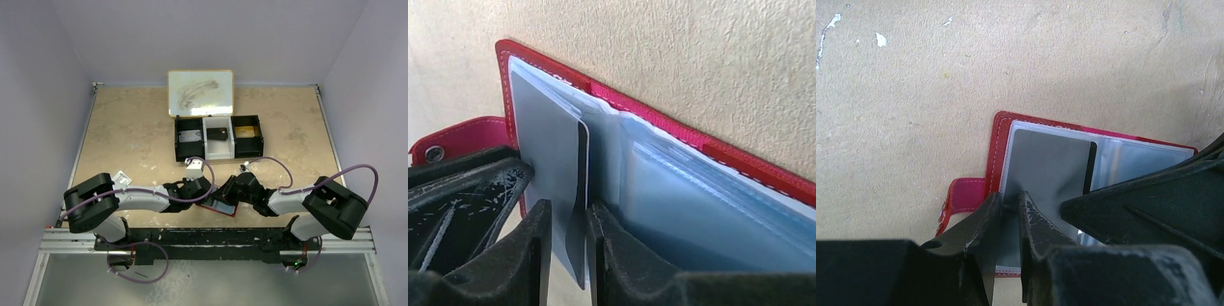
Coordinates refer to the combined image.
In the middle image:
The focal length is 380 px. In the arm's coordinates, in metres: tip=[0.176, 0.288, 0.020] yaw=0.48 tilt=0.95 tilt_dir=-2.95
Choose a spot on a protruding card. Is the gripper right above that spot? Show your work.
Protruding card: pixel (552, 138)
Where the gripper would land: (575, 204)
Gap right in the picture ~ -0.015 m
Gap up in the picture ~ 0.024 m
Picture right, in the arm's axes = (cos(yaw), sin(yaw)) = (cos(0.48), sin(0.48)) = (0.887, 0.462)
Picture up, in the arm's axes = (-sin(yaw), cos(yaw)) = (-0.462, 0.887)
Move = gap right * picture right + gap up * picture up = -0.015 * (0.887, 0.462) + 0.024 * (-0.462, 0.887) = (-0.024, 0.014) m
New position = tip + move = (0.176, 0.288) + (-0.024, 0.014) = (0.152, 0.302) m
Length of the move = sqrt((-0.024)**2 + 0.014**2) = 0.028 m
Lined up (within 0.02 m)? 0.028 >= 0.02, so no
